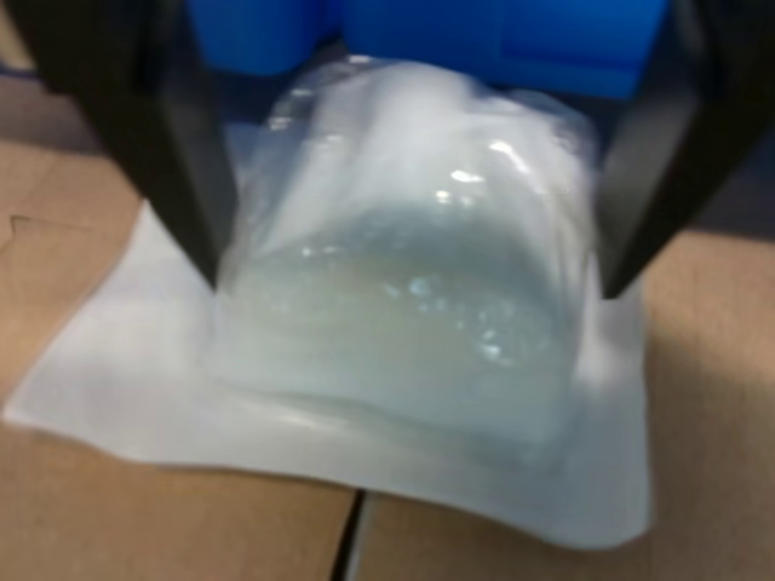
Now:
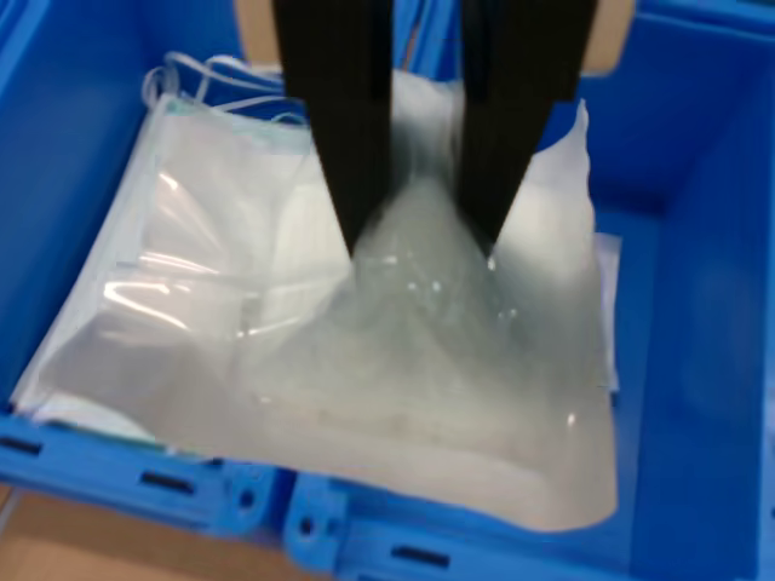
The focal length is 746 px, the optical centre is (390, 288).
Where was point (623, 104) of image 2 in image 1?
out of view
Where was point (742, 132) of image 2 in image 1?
out of view
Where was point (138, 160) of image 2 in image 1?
out of view
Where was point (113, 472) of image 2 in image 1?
out of view
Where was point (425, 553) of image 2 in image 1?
out of view
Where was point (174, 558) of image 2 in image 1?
out of view
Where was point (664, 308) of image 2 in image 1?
out of view
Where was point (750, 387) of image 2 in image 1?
out of view
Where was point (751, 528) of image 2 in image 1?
out of view
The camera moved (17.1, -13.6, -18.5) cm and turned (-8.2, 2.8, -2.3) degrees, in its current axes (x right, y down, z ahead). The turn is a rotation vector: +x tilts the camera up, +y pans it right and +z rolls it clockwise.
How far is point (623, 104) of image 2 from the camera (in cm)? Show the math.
Same point in image 1: out of view, so can't triangulate
Depth ~ 34.3 cm
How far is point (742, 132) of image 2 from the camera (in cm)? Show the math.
Same point in image 1: out of view, so can't triangulate
Depth ~ 31.3 cm
